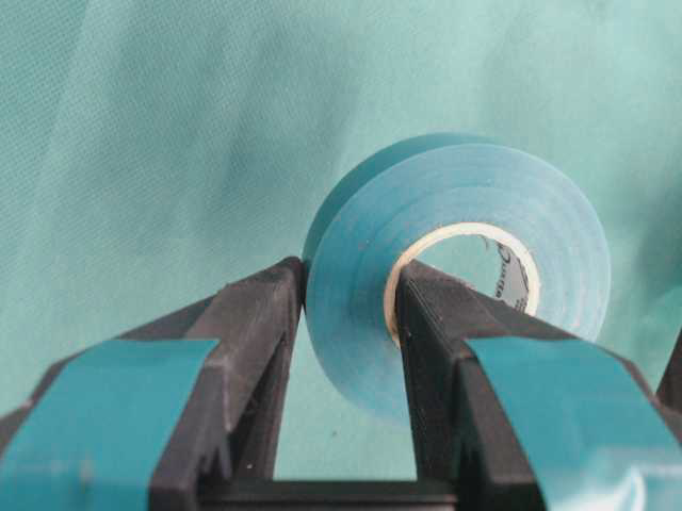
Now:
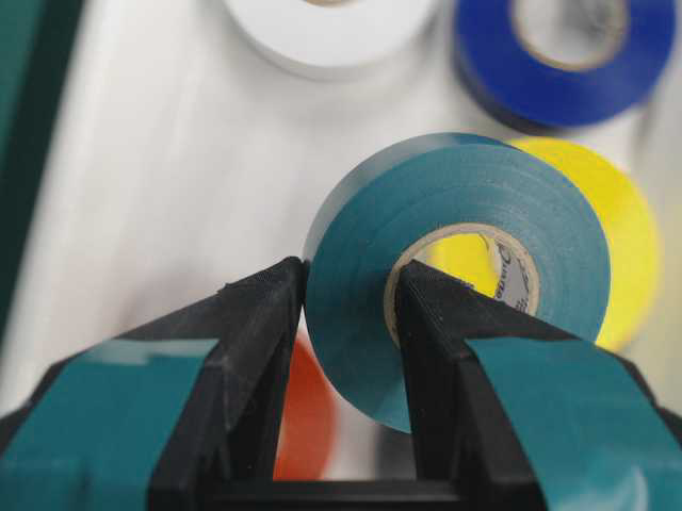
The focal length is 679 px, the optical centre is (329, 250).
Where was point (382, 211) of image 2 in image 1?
moved
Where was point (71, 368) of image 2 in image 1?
on the gripper
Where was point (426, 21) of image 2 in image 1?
out of view
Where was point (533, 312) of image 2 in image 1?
moved
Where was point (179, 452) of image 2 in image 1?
on the gripper
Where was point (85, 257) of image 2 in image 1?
out of view
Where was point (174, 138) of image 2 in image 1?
out of view
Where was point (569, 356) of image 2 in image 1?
on the gripper
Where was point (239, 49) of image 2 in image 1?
out of view
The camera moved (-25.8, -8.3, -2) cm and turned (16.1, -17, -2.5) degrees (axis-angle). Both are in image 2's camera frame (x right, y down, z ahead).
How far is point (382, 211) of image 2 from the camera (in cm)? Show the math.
Match in image 1: it moved, so can't triangulate
Estimated depth: about 13.0 cm
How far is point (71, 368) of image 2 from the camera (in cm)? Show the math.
Match in image 1: it moves with the camera, so can't triangulate
Estimated depth: about 8.2 cm
